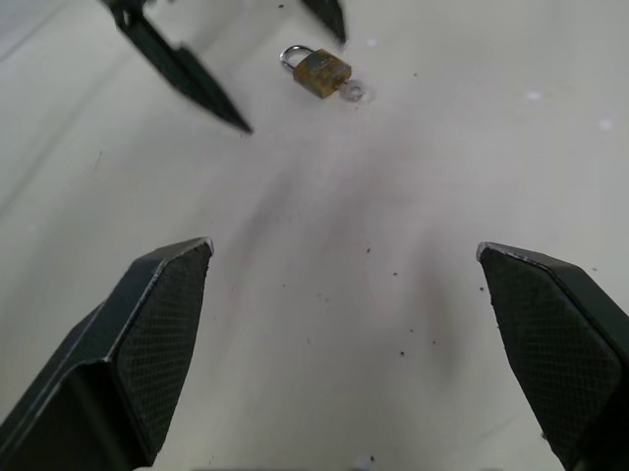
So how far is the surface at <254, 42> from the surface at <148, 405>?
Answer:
approximately 0.224m
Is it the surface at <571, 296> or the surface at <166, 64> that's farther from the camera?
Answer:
the surface at <166, 64>
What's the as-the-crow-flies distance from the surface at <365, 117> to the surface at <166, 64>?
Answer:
approximately 0.097m
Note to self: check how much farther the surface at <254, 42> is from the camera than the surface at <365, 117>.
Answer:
approximately 0.037m
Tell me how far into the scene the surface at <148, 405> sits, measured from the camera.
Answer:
approximately 0.065m
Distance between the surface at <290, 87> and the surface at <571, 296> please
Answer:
approximately 0.183m
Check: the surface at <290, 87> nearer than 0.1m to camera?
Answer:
no
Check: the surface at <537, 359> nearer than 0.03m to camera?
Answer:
no
